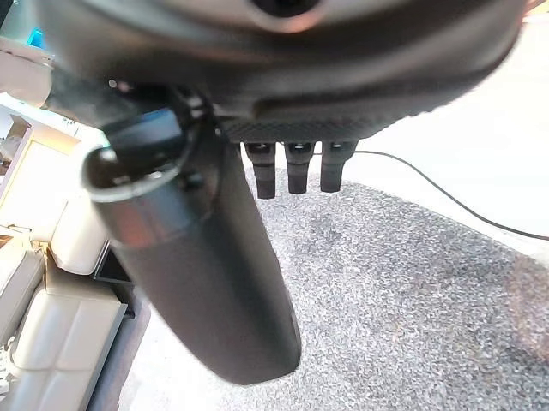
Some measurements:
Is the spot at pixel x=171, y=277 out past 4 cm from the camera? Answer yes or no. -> Yes.
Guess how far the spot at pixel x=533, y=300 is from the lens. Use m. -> Approximately 0.296 m.
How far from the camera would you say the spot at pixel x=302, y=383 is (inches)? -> The camera is 17.8 in from the spot at pixel x=302, y=383.
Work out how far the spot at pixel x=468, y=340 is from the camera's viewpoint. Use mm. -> Roughly 324 mm.
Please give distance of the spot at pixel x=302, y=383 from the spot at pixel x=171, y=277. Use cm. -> It's about 48.4 cm.
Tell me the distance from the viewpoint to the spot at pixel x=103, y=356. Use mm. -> Approximately 813 mm.
